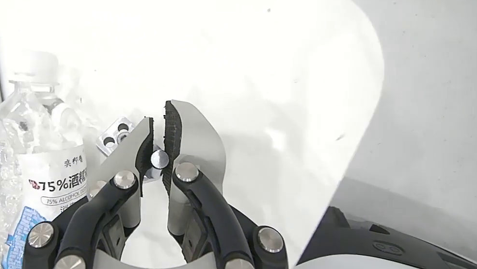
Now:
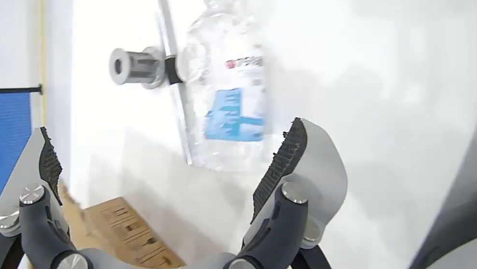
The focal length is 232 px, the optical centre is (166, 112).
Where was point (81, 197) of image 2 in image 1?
out of view
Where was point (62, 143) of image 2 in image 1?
out of view
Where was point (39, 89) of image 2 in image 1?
out of view
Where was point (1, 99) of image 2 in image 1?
out of view
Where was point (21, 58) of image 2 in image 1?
out of view
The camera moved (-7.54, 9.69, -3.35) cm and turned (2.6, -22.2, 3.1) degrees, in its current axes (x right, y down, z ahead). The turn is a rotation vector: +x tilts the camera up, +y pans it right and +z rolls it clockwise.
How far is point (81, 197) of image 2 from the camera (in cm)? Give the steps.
In image 1: out of view, so can't triangulate
Depth ~ 60.3 cm
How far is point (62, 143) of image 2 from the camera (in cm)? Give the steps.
In image 1: out of view, so can't triangulate
Depth ~ 260.1 cm
